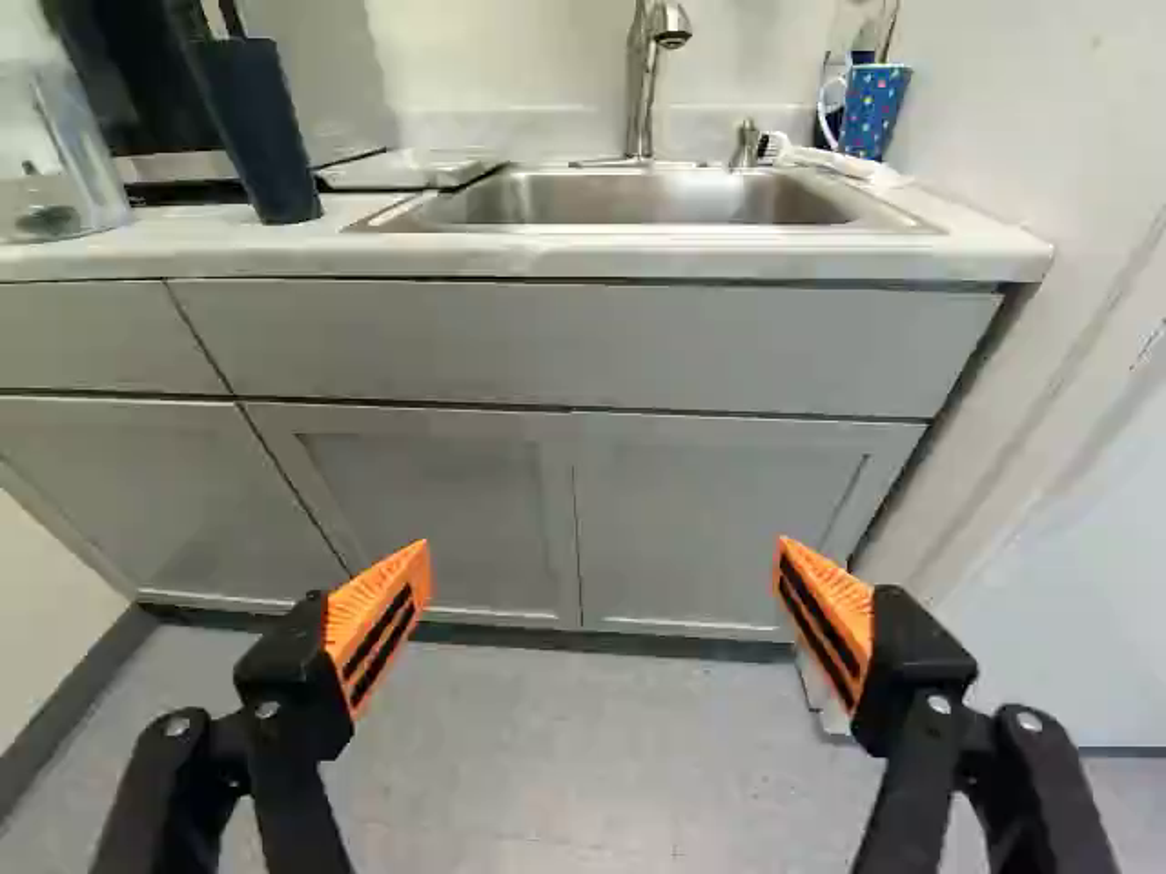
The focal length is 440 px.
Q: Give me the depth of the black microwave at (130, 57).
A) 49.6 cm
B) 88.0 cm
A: A)
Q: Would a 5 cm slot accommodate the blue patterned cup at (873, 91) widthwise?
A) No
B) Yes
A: A)
